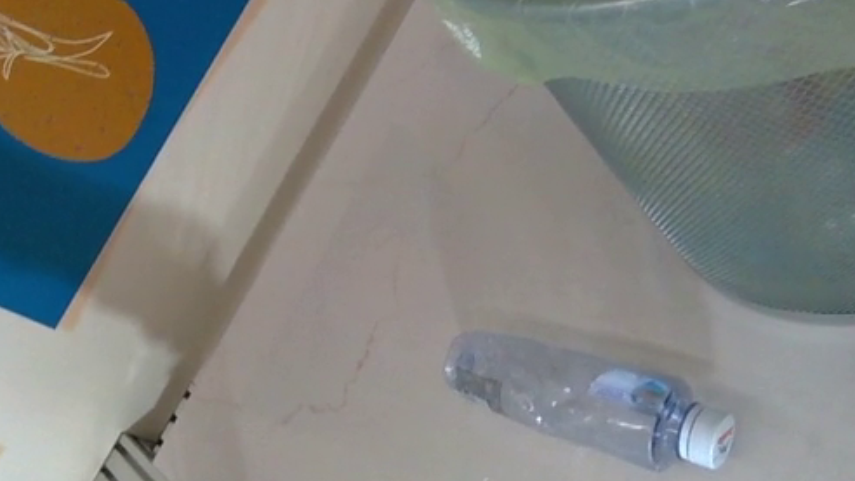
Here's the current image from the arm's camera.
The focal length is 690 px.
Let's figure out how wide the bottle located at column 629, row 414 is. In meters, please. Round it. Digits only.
0.06
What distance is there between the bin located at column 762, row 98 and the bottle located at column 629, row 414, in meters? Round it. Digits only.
0.22
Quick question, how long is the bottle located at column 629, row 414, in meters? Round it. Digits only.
0.19
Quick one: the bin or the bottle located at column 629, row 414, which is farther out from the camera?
bottle
